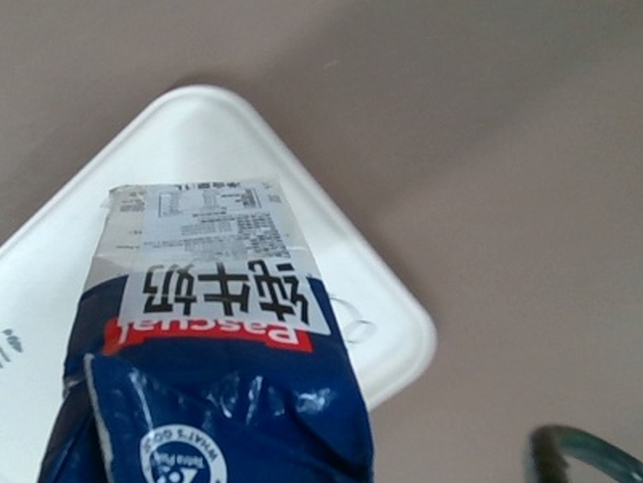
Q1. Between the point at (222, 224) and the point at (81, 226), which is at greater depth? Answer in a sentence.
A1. The point at (81, 226), it's more distant.

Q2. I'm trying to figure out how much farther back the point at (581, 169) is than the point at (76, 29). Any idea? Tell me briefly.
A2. by 0.067 metres

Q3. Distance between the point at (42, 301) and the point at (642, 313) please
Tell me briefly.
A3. Straight line: 0.357 metres.

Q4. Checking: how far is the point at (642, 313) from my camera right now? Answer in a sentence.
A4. It's 0.399 metres away.

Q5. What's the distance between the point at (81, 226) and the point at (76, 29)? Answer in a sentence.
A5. It comes to 0.097 metres.

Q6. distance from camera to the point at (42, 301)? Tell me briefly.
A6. 0.332 metres.

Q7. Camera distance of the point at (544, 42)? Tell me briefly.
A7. About 0.324 metres from the camera.

